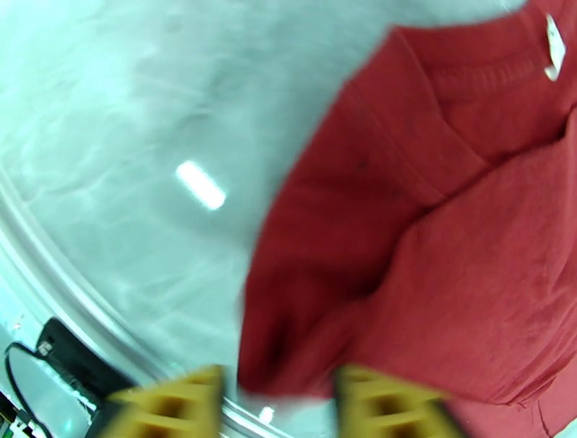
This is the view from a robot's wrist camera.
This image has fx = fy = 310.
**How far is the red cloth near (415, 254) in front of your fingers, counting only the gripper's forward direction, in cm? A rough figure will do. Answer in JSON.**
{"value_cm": 3}

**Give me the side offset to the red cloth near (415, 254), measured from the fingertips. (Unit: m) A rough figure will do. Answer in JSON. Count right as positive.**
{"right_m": 0.05}

